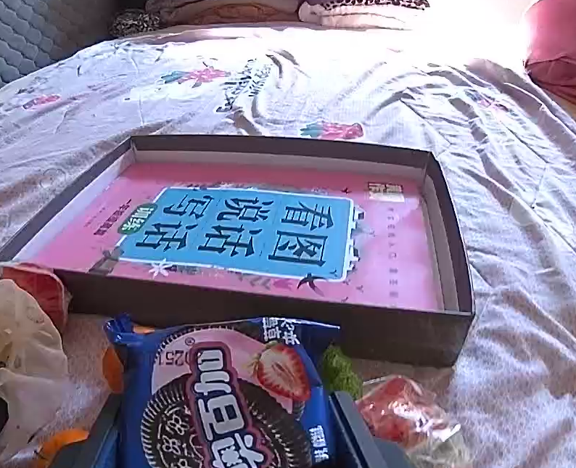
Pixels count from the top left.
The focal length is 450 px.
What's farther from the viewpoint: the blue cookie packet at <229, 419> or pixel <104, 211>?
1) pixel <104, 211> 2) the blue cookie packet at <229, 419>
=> 1)
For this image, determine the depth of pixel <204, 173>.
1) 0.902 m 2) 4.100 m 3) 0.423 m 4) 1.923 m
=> 3)
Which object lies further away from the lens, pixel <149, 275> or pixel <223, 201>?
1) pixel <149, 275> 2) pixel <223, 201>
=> 2)
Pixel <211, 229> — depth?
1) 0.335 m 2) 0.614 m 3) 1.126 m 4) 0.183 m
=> 1)
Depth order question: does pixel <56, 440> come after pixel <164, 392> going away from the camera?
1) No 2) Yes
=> 2)
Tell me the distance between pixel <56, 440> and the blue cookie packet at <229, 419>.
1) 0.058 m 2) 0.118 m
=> 2)
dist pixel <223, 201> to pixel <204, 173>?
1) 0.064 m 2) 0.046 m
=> 1)
